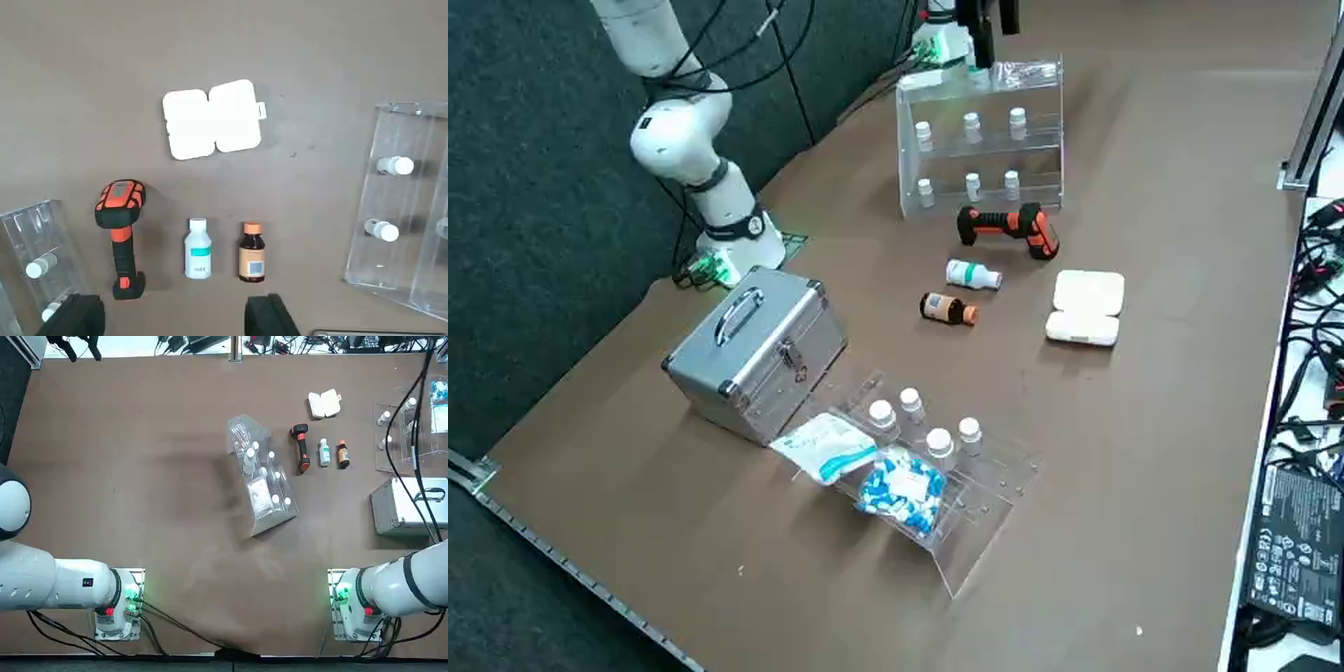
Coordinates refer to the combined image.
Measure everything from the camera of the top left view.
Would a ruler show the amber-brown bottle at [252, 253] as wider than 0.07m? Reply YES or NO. NO
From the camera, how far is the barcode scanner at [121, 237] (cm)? About 50.5cm from the camera.
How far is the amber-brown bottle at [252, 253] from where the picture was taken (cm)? About 55.6cm from the camera.
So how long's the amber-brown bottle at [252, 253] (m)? around 0.099m
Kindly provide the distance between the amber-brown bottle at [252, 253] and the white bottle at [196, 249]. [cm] It comes to 9.4cm.
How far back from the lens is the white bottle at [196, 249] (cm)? Approximately 55.8cm.
